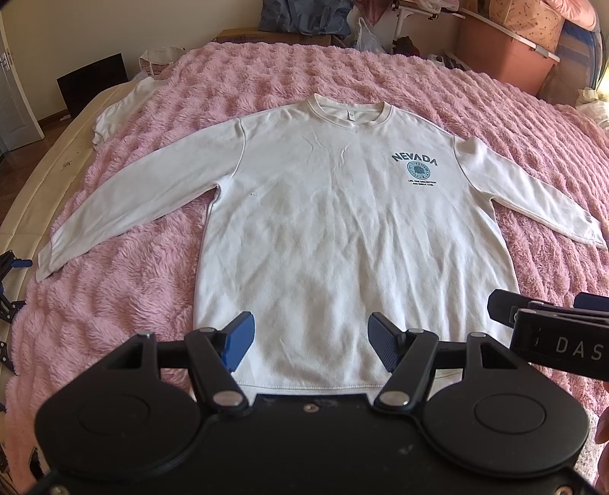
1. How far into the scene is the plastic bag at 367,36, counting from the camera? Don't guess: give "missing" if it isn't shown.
134 centimetres
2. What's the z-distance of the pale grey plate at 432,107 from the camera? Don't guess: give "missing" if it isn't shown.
missing
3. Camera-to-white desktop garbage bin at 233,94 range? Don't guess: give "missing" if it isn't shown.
missing
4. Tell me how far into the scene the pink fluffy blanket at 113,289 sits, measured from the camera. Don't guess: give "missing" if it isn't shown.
33 centimetres
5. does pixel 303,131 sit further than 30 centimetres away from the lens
Yes
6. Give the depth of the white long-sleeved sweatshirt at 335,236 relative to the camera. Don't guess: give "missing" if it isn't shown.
40 centimetres
